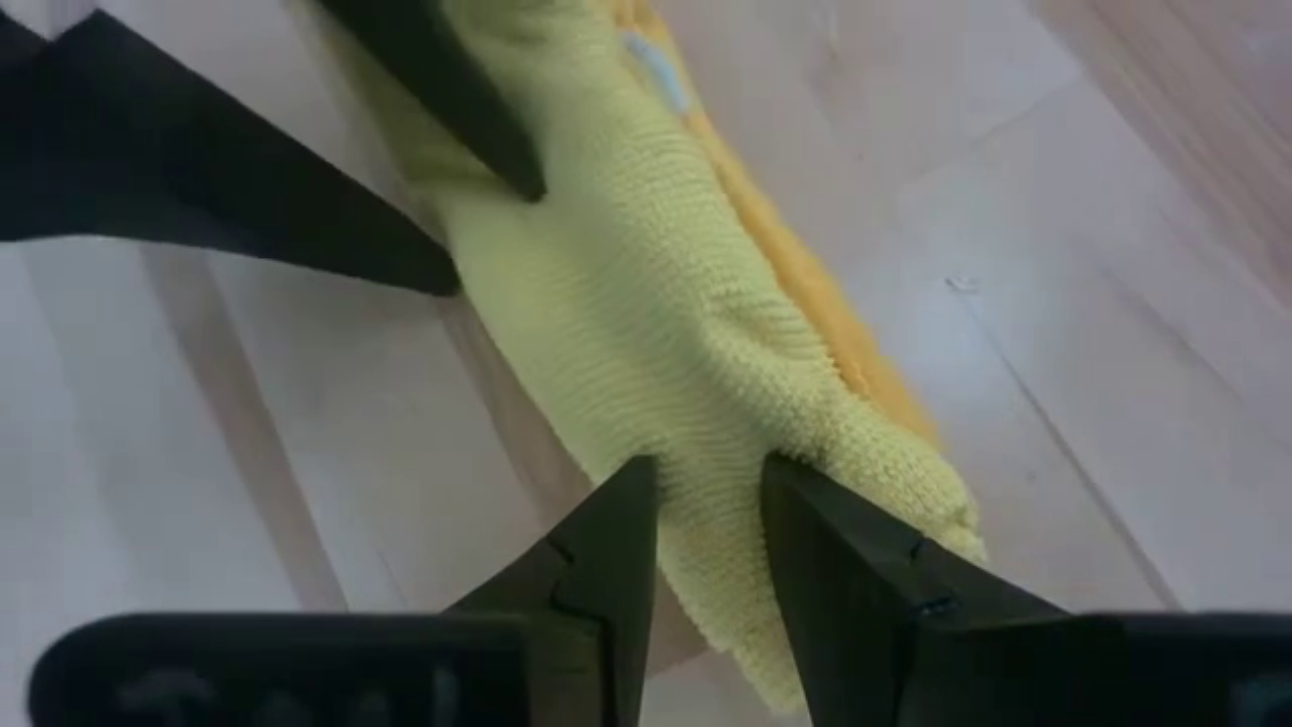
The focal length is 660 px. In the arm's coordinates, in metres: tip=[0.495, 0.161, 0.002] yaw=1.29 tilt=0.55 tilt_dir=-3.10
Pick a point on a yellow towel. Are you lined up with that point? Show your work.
Yellow towel: at (661, 346)
Where the gripper would land: (710, 478)
Gap right in the image ≈ -0.007 m
Gap up in the image ≈ 0.022 m
Image right, in the arm's axes = (cos(yaw), sin(yaw)) = (cos(1.29), sin(1.29)) = (0.277, 0.961)
Image up, in the arm's axes = (-sin(yaw), cos(yaw)) = (-0.961, 0.277)
Move = gap right · image right + gap up · image up = -0.007 · (0.277, 0.961) + 0.022 · (-0.961, 0.277) = (-0.023, -0.001) m
Goal = tip + move = (0.495, 0.161) + (-0.023, -0.001) = (0.472, 0.160) m
Length of the move = √((-0.023)² + (-0.001)²) = 0.023 m
Lined up (within 0.02 m)? 0.023 ≥ 0.02, so no
